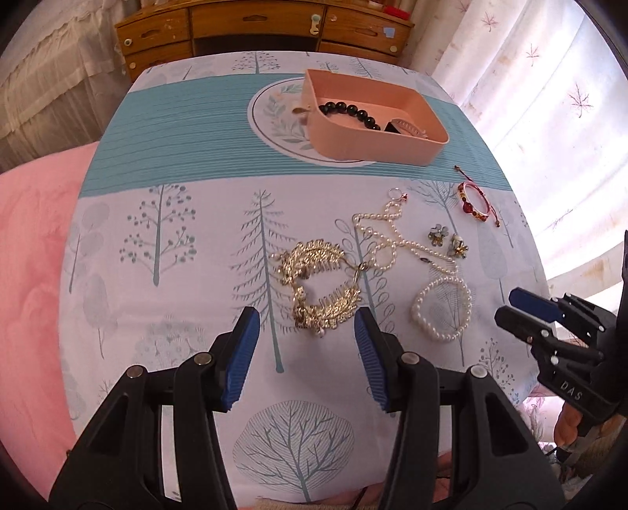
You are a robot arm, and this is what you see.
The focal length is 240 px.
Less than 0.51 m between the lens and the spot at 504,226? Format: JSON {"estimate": true}
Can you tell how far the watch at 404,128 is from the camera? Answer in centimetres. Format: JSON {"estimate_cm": 29.5}
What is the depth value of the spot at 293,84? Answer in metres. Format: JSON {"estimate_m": 0.332}
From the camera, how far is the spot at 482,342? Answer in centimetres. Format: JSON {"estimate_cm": 20.6}
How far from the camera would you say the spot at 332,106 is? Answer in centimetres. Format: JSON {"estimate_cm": 29.3}
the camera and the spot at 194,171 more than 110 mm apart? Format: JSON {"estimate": true}
